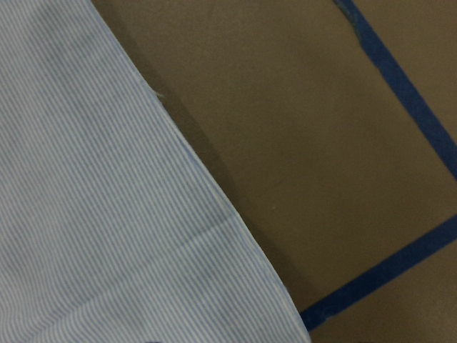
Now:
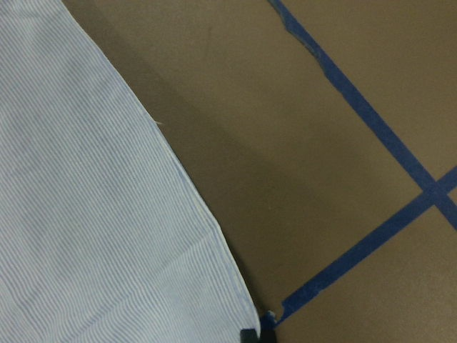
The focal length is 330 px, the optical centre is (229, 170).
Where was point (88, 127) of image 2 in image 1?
[57, 87]
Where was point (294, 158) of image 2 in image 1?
[312, 147]
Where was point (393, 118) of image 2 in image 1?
[441, 107]
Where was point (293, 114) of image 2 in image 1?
[315, 92]
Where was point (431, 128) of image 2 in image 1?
out of view
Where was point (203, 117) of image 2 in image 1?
[202, 87]
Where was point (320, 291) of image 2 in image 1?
[330, 317]
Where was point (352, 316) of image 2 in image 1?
out of view
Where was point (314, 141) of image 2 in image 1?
[339, 128]
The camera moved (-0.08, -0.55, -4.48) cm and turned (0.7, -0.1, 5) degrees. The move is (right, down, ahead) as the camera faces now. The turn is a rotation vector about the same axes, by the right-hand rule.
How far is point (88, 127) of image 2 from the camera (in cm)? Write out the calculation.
In image 1: (57, 87)
Lens distortion: small
Without the rotation = (57, 87) rotated by (-0.7, 0.1, -5) degrees = (52, 107)
Shift in x = 52 - 88 = -36 px
Pixels from centre = 52 - 229 = -177 px
Depth = (focal length · move right - pixels from centre · move ahead) / shift = (330 · (-0.08) - (-177) · (-4.48)) / (-36) = (-26.4 - 792.96) / (-36) = -819.36 / (-36) = 22.8 cm
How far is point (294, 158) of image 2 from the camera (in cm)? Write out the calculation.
In image 1: (312, 147)
Lens distortion: small
Without the rotation = (312, 147) rotated by (-0.7, 0.1, -5) degrees = (310, 144)
Shift in x = 310 - 294 = 16 px
Pixels from centre = 310 - 229 = 81 px
Depth = (focal length · move right - pixels from centre · move ahead) / shift = (330 · (-0.08) - 81 · (-4.48)) / 16 = (-26.4 - (-362.88)) / 16 = 336.48 / 16 = 21.0 cm
